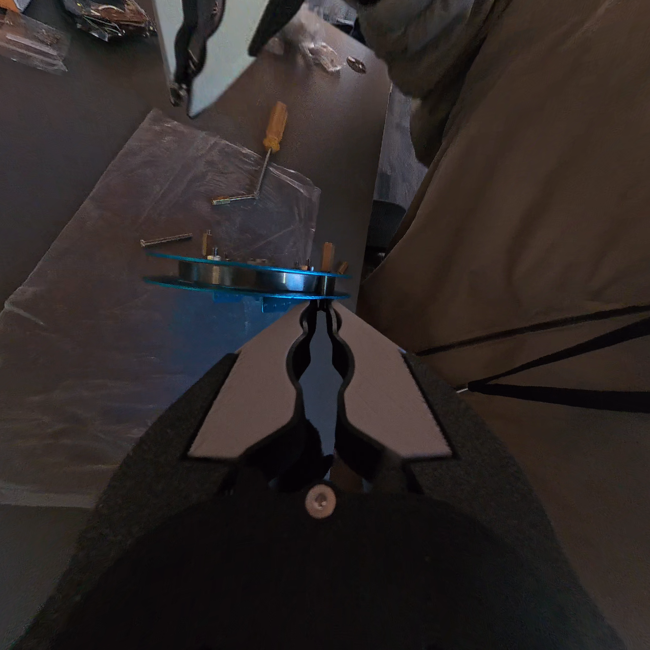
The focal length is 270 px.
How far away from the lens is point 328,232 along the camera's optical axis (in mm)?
282

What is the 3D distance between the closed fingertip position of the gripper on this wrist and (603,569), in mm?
237

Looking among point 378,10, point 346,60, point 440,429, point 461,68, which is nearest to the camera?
point 440,429

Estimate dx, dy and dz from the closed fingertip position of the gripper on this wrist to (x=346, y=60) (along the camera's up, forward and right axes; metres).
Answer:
(0.400, 0.274, 0.034)

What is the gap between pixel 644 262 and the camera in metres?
0.177

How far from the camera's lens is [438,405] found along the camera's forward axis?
0.250 feet

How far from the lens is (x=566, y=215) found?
208 mm

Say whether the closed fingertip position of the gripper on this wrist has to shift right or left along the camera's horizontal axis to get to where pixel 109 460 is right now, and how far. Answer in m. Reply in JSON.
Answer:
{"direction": "left", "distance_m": 0.122}

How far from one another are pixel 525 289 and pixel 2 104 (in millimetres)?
442

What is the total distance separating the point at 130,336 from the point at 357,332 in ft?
0.531

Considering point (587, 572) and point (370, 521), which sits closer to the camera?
point (370, 521)

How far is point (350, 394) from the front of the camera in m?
0.079

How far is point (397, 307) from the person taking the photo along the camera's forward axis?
330mm

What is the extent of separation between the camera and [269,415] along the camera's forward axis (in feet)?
0.239

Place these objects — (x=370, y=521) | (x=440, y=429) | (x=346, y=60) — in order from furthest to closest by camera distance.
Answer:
(x=346, y=60)
(x=440, y=429)
(x=370, y=521)

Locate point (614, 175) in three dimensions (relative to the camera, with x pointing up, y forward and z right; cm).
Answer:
(10.2, 18.6, 19.8)

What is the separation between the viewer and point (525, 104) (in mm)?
226

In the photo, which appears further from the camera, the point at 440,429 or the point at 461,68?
the point at 461,68

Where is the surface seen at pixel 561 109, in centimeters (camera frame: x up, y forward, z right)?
(16.5, 20.9, 18.1)

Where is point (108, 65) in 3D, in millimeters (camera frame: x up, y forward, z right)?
(245, 258, -205)

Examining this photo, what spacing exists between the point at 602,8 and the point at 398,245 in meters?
0.213

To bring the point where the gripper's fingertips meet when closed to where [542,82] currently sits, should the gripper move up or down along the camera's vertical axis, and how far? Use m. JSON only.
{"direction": "up", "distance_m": 0.179}

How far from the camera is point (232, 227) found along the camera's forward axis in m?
0.242

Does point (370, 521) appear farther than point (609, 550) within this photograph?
No

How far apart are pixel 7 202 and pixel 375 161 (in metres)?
0.354

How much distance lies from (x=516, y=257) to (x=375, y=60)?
0.459 m

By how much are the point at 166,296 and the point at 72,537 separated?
0.470 feet
